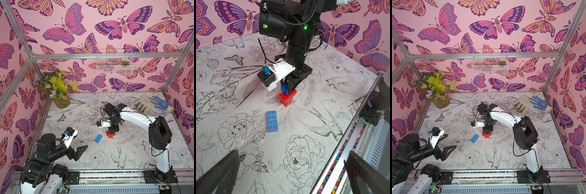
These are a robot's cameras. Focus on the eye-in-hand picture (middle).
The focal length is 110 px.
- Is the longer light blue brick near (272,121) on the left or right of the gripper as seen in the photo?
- left
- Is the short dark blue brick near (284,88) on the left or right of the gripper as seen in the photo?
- left
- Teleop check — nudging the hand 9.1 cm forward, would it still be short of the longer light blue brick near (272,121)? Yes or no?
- yes
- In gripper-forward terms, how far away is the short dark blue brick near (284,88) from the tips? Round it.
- 11 in
